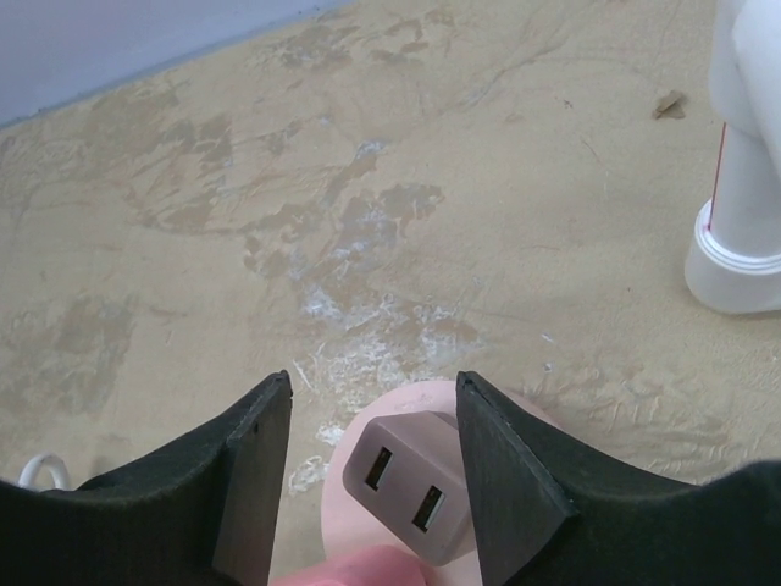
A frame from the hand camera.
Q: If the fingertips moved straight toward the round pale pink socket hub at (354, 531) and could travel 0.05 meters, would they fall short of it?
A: Yes.
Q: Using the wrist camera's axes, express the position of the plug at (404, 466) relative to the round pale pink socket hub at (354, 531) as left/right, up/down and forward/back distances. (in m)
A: 0.016 meters right, 0.044 meters up, 0.060 meters back.
